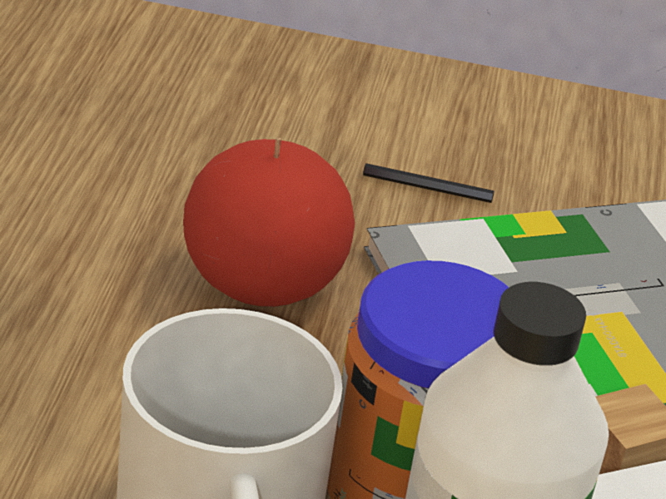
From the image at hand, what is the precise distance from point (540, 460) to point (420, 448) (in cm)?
4.9

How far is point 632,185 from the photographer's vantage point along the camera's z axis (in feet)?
3.090

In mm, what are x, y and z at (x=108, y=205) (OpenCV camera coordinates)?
(-119, -24, 867)

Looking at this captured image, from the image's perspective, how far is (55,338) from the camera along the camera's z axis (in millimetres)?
775

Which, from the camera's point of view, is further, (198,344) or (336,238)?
(336,238)

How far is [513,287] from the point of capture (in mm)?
568

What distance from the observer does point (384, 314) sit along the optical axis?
25.52 inches

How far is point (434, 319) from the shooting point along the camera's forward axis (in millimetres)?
649

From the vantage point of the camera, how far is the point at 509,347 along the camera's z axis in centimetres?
55.7

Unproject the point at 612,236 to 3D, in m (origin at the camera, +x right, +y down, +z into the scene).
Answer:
(0.149, -0.007, 0.873)

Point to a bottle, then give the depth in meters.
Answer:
(514, 410), 0.562 meters

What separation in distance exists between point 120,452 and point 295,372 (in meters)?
0.081

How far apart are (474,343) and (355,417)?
0.060 meters

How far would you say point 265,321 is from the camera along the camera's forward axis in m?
0.678

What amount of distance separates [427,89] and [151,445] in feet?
1.432

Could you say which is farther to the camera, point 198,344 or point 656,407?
point 656,407

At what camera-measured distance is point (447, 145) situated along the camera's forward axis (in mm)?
953

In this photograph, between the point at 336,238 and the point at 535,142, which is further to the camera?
the point at 535,142
